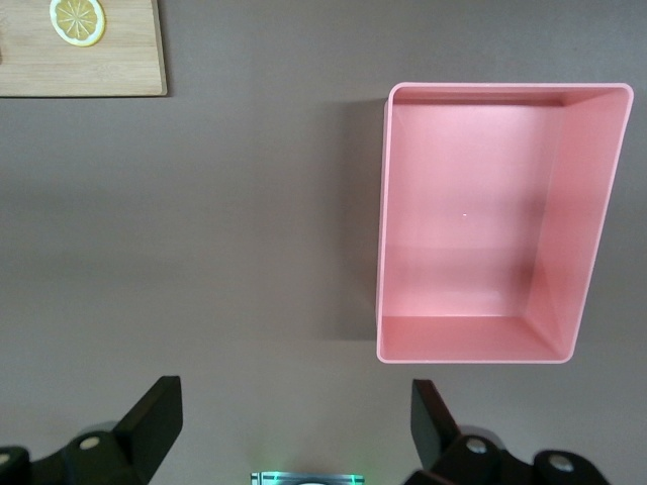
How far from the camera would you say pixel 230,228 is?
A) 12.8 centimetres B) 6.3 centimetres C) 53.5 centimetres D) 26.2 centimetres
C
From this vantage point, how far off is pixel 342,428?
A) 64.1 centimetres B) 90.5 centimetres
A
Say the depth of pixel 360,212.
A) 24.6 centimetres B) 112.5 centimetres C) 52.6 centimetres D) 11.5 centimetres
C
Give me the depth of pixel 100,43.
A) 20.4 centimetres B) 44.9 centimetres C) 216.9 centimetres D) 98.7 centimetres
B
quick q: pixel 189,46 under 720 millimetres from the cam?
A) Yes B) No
A
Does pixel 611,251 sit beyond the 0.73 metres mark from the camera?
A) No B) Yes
A
